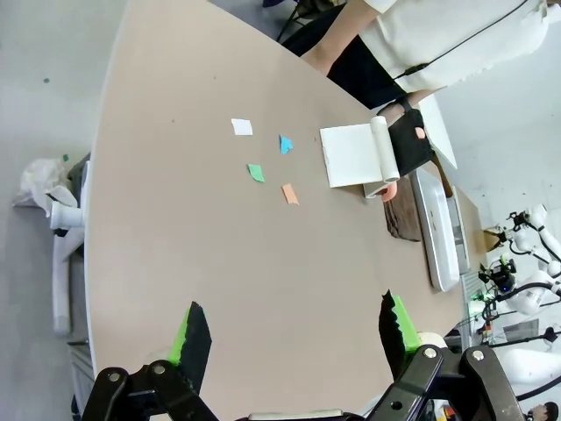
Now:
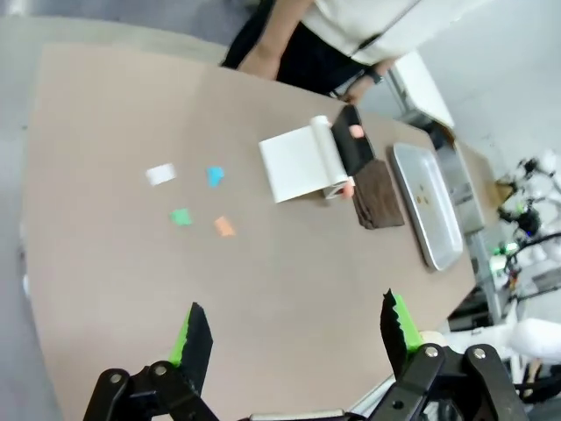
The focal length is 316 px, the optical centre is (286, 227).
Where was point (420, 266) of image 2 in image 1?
[427, 284]
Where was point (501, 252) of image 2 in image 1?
[479, 298]
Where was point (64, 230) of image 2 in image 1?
[143, 146]
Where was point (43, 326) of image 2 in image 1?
[96, 243]
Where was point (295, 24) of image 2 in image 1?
[353, 35]
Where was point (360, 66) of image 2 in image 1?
[398, 91]
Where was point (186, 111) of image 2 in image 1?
[265, 80]
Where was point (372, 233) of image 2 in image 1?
[395, 242]
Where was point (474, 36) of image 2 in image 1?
[486, 89]
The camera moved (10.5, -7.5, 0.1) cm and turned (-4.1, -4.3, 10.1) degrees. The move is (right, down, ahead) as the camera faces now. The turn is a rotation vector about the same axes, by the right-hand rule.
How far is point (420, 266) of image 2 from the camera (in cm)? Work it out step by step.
Same point in image 1: (427, 284)
Lens distortion: too large to triangulate
Estimated depth ≈ 72.8 cm
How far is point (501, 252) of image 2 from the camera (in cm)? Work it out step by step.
Same point in image 1: (479, 298)
Lens distortion: too large to triangulate
Estimated depth ≈ 206.2 cm
